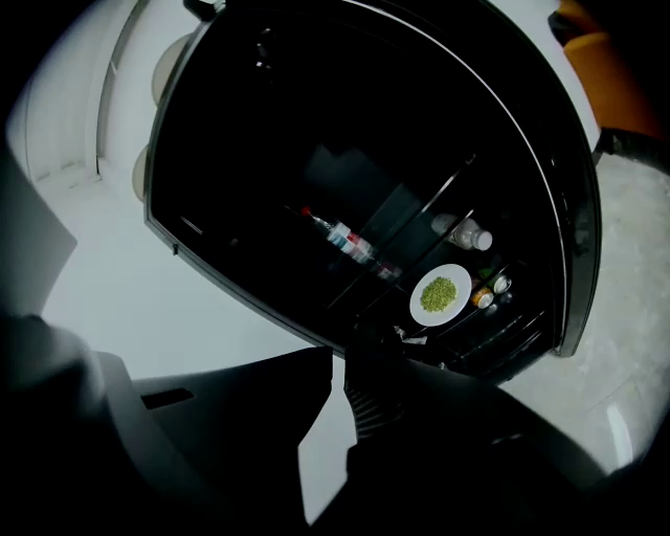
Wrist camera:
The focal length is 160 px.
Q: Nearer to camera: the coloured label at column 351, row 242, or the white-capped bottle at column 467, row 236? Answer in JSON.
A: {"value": "white-capped bottle"}
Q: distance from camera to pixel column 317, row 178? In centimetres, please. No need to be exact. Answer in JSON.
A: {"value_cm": 39}
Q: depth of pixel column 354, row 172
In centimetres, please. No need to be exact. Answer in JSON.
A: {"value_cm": 37}
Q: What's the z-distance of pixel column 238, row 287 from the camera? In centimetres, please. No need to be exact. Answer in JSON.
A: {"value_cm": 21}
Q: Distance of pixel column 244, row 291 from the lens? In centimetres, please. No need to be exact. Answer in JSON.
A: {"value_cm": 21}
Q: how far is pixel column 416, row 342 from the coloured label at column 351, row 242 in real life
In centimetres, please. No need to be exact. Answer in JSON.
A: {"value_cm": 30}
